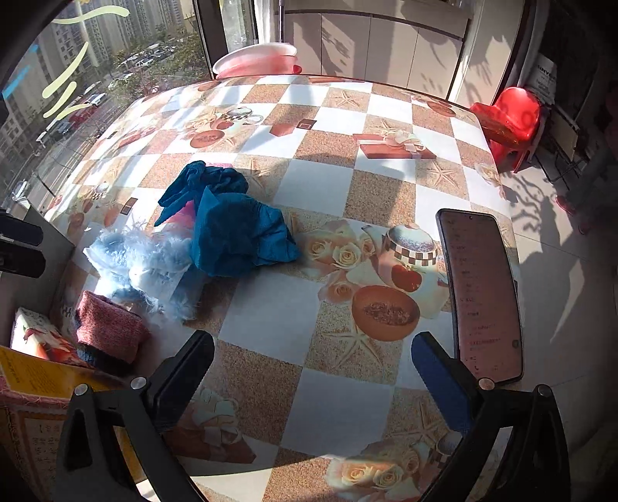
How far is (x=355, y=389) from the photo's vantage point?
0.14 metres

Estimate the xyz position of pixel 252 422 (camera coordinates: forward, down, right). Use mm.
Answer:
(135, 109, -41)

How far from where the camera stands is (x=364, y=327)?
163 mm

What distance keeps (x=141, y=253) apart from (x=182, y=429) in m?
0.14

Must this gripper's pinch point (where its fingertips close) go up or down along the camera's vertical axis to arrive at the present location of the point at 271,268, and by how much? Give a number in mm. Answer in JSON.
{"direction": "up", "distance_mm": 33}

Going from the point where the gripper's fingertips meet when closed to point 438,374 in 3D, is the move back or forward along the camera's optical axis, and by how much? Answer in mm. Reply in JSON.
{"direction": "back", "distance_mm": 51}

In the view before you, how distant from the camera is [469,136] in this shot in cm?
26.2

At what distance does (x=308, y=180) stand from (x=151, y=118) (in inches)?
14.95

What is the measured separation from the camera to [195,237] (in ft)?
0.47

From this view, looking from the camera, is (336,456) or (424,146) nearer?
(336,456)

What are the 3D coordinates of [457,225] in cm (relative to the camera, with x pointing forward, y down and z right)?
(18.7, -3.5, 13.3)

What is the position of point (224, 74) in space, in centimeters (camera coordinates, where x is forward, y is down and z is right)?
(72.5, -80.7, -37.2)

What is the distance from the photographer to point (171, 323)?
0.17 metres

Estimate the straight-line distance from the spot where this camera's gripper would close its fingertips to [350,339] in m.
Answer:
0.04

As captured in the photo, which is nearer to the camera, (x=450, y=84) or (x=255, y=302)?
(x=255, y=302)

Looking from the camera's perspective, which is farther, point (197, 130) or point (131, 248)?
point (197, 130)

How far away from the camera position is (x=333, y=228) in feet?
0.65

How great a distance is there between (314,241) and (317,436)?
14.8 centimetres

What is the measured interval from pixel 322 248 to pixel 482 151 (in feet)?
0.94

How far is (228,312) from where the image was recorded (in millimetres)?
170

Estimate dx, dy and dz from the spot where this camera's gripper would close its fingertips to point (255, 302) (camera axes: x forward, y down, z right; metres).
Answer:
(0.044, -0.008, -0.043)

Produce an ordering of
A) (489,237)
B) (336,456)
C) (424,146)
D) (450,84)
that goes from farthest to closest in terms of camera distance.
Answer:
1. (450,84)
2. (424,146)
3. (489,237)
4. (336,456)

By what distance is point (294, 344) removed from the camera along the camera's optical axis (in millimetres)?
159

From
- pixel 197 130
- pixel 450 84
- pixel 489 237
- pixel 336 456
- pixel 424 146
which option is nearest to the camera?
pixel 336 456

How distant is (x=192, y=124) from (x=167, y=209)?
0.24 metres

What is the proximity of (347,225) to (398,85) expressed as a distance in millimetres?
1612

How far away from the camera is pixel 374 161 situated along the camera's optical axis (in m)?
0.23
